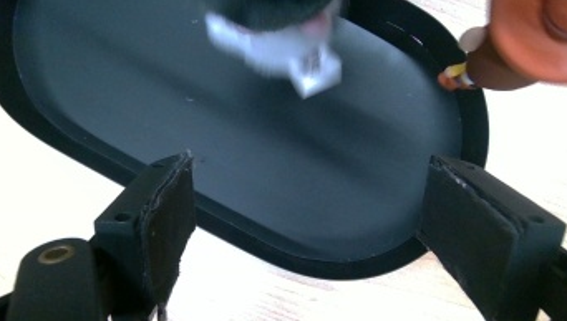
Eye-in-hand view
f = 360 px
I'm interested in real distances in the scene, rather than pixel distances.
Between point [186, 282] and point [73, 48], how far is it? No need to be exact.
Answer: roughly 16 centimetres
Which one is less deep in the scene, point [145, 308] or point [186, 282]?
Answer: Point [145, 308], it seems.
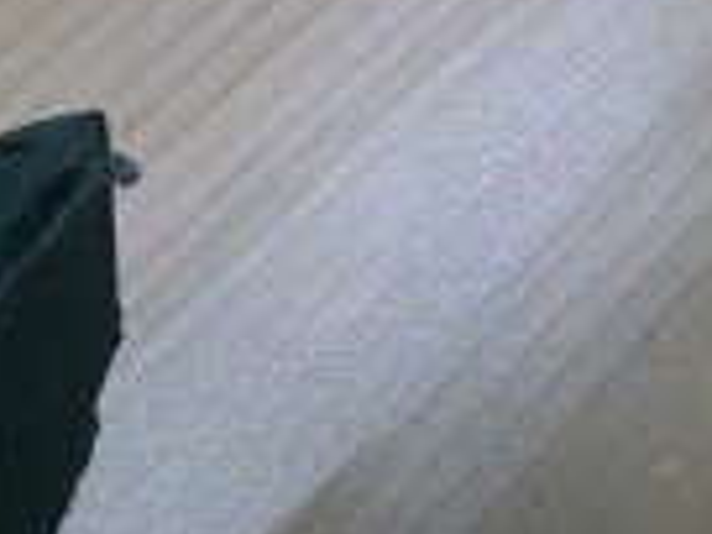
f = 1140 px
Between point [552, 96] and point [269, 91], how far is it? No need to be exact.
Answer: roughly 4 centimetres
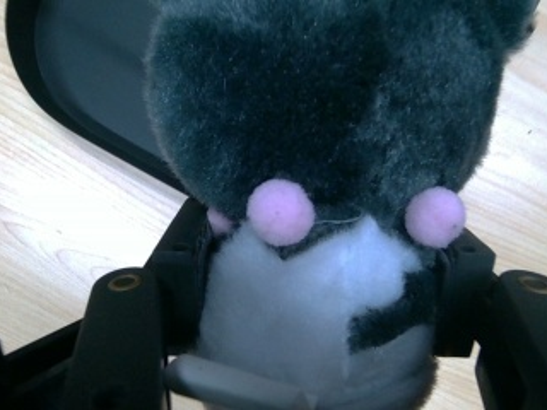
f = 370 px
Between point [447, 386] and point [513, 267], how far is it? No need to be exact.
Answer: roughly 11 centimetres
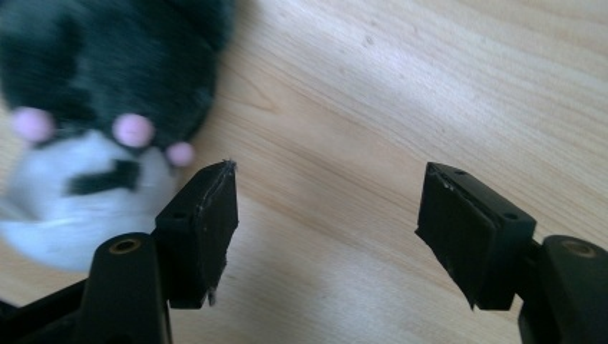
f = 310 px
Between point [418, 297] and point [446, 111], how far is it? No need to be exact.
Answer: roughly 9 centimetres
